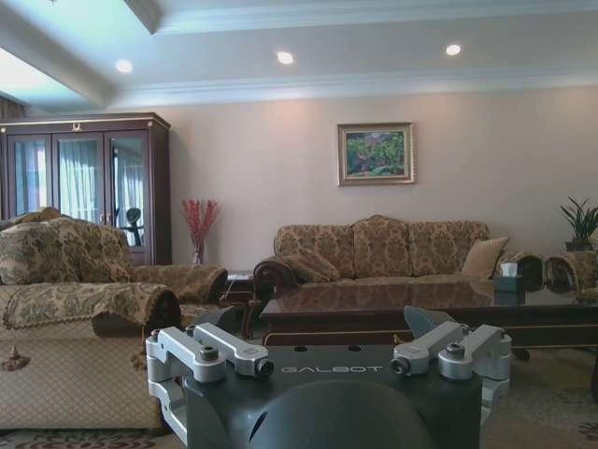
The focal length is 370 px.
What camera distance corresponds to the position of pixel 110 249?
2244 mm

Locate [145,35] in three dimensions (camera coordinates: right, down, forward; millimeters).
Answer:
(-1246, -1564, 2927)

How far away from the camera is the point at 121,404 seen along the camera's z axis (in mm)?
1548

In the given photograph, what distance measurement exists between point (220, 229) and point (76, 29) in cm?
206.2

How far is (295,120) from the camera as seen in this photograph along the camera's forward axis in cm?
382.4

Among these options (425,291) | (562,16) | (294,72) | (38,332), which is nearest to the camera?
(38,332)

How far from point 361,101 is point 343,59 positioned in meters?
0.503

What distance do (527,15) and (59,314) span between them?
11.858ft

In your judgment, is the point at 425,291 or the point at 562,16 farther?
the point at 562,16

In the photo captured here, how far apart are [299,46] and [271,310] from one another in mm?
2441

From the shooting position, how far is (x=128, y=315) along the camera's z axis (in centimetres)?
141.8

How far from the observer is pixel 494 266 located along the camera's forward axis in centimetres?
292.2

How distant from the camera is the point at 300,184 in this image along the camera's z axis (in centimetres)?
381.3

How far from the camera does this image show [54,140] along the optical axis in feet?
11.504

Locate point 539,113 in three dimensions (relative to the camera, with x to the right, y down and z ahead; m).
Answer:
(2.442, -1.189, 3.725)

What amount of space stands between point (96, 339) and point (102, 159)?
8.029ft

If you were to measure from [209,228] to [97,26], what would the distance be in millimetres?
1963

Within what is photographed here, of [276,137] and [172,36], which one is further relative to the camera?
[276,137]

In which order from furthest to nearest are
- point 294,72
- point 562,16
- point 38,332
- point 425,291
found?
point 294,72 > point 562,16 > point 425,291 > point 38,332

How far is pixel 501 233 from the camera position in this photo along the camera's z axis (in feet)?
11.986

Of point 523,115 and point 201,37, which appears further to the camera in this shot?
point 523,115

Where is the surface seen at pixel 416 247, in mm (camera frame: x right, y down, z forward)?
(1082, 162, 3441)

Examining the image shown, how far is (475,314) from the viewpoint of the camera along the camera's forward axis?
65.25 inches
